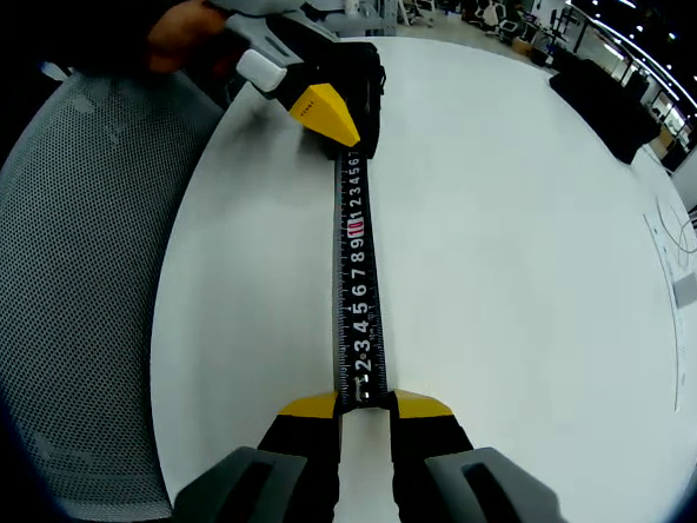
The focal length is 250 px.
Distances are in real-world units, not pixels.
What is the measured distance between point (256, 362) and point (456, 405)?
4.69 inches

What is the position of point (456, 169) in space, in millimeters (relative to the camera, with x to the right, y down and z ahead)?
(87, -77, 182)

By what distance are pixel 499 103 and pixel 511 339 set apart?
0.294m

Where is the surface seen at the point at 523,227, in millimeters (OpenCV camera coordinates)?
(133, -28, 157)

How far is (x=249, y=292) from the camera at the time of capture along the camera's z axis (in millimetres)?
151

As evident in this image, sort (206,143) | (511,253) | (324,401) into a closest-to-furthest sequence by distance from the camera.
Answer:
(324,401), (511,253), (206,143)

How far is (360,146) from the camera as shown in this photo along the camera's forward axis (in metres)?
0.171

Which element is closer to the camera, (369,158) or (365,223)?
(365,223)

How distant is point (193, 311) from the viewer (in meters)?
0.148

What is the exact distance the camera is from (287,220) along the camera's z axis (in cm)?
17.0

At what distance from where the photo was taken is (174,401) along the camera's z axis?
122mm

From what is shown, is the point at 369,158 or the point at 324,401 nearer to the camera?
the point at 324,401

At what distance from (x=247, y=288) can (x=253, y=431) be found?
0.298ft

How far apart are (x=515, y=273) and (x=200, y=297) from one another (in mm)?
217

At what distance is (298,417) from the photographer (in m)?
0.078

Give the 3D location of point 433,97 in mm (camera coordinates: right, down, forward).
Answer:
(95, -191, 232)

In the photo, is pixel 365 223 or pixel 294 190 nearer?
pixel 365 223

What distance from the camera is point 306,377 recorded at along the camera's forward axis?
5.03 inches

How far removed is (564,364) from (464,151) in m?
0.191

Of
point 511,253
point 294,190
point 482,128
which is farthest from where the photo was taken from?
point 482,128

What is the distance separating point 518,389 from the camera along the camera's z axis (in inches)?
4.44

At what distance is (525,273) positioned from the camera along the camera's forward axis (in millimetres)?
142

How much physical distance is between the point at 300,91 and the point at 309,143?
73mm
